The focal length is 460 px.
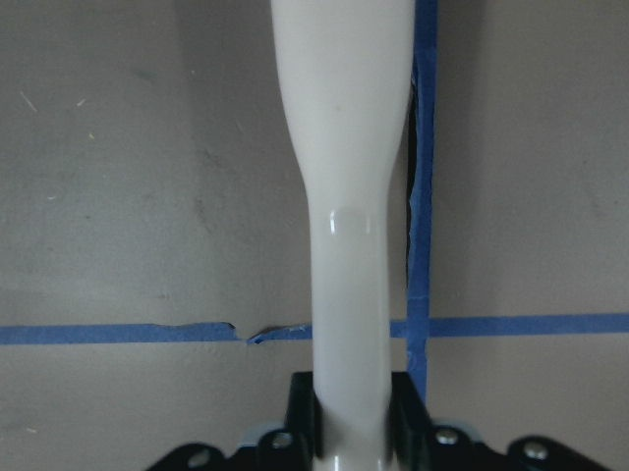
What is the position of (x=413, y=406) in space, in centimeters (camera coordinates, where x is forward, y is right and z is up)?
(13.2, 2.8, -4.9)

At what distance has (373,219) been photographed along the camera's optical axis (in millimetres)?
132

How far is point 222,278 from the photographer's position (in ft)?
0.669

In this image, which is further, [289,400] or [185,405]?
[185,405]

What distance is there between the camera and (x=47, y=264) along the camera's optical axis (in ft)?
0.675

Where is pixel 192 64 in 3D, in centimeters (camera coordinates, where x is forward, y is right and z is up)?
(17.5, -4.8, 6.7)

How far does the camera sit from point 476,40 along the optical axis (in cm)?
16.8

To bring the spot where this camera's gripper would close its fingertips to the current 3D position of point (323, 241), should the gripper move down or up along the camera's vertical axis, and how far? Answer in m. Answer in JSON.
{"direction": "up", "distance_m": 0.056}

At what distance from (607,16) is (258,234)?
15.5 centimetres

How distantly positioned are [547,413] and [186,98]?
0.218 m

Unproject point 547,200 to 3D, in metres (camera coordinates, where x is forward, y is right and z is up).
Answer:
(0.186, 0.095, 0.015)

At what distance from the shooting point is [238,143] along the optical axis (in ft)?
0.605

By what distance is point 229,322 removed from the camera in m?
0.211

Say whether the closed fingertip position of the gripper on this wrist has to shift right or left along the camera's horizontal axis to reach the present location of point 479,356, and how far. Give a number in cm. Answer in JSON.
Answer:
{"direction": "right", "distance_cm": 6.3}

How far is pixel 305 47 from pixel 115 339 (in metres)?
0.165

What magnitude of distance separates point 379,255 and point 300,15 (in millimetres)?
70

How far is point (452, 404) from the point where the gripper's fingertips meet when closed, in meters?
0.083

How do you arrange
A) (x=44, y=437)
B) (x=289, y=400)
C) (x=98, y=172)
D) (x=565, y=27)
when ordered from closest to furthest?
(x=289, y=400) → (x=565, y=27) → (x=98, y=172) → (x=44, y=437)

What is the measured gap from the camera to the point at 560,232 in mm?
190

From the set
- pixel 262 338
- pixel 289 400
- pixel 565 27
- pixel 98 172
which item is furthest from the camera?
pixel 262 338

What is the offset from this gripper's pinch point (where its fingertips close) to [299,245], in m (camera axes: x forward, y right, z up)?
(0.037, -0.019, 0.054)

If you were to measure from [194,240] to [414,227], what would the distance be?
95 mm

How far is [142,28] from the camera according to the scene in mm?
172

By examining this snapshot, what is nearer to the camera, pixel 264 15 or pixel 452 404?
pixel 264 15

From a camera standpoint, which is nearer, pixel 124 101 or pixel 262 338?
pixel 124 101

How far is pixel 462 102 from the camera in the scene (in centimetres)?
17.5

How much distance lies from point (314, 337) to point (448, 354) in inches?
3.85
